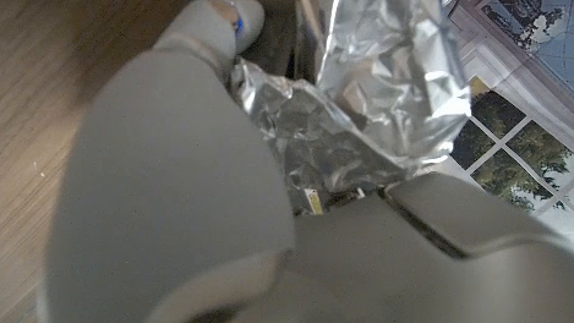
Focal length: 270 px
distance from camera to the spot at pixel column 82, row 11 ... 0.107m
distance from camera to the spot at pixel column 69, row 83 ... 0.131m
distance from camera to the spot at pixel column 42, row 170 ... 0.172m
